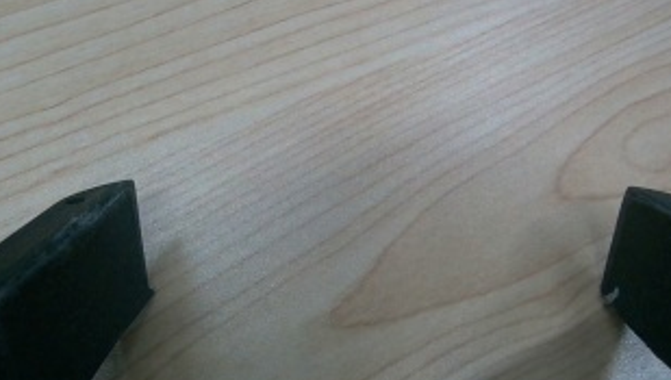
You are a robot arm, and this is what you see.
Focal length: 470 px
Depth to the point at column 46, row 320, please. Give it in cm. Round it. About 6 centimeters.
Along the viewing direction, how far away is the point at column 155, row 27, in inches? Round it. About 5 inches.
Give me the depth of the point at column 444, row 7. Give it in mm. About 129 millimeters.
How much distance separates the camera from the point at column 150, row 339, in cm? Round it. About 9 centimeters.
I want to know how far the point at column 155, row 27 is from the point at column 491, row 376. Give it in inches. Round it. About 5 inches.
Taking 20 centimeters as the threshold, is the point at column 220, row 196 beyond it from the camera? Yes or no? No.
